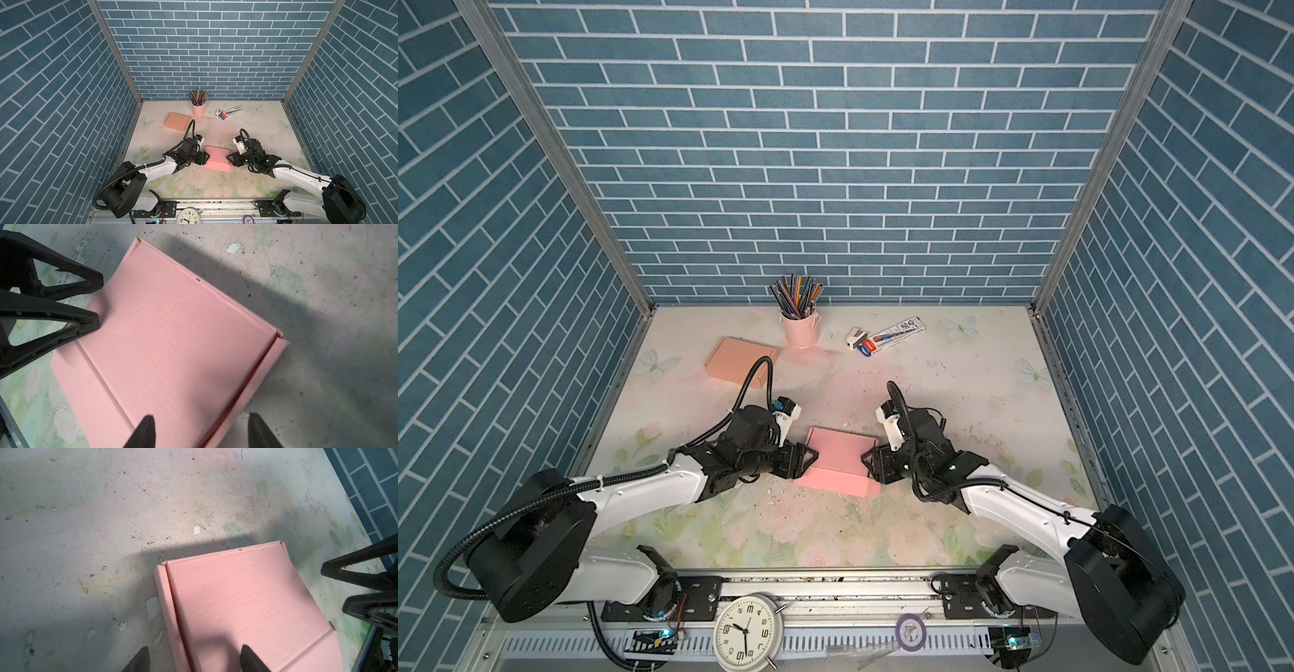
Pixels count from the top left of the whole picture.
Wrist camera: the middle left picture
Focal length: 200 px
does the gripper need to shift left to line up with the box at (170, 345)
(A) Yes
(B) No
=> A
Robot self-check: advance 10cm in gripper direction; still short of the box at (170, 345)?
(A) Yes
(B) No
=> B
